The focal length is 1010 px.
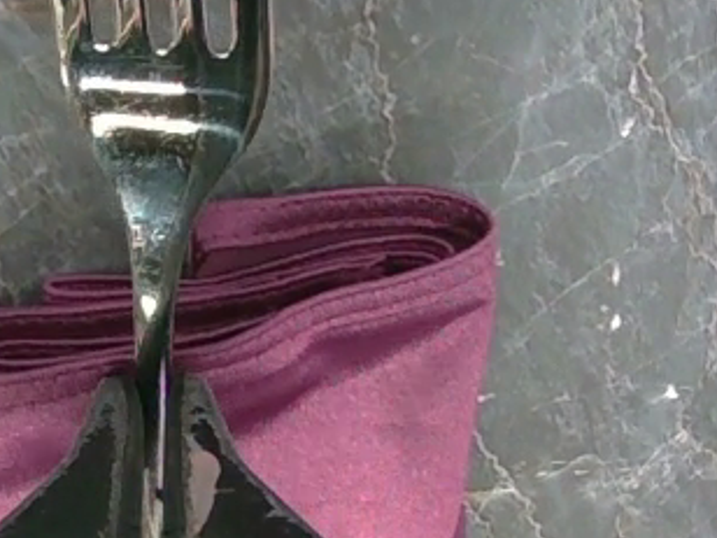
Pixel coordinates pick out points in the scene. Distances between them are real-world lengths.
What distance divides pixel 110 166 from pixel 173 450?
0.043 meters

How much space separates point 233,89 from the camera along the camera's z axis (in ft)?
0.443

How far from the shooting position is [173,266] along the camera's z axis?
5.45 inches

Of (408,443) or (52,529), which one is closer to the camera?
(52,529)

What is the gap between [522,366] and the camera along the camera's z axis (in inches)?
8.23

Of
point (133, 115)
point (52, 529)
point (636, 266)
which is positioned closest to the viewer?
point (52, 529)

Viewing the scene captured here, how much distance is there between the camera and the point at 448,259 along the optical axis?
6.75 inches

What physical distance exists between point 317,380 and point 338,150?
39 millimetres

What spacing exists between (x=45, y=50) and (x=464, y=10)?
7.0 cm

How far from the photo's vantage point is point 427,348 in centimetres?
17.5

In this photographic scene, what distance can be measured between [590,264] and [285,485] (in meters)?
0.076

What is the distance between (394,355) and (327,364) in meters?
0.012

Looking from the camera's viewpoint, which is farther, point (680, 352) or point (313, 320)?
point (680, 352)

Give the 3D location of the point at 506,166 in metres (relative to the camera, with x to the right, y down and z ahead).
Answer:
(0.025, -0.018, 0.189)

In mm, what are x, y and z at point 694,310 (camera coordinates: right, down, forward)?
(68, 9, 224)

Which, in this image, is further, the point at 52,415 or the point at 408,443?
the point at 408,443

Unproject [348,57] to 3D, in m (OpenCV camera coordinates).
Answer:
(-0.002, -0.035, 0.167)

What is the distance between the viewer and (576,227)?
0.662 feet

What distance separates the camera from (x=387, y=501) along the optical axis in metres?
0.184

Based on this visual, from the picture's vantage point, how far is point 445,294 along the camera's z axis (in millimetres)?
173

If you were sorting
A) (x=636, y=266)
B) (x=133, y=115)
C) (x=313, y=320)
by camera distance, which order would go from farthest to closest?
(x=636, y=266), (x=313, y=320), (x=133, y=115)

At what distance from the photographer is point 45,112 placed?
14.8 centimetres

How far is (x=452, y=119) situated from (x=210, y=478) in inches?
3.78
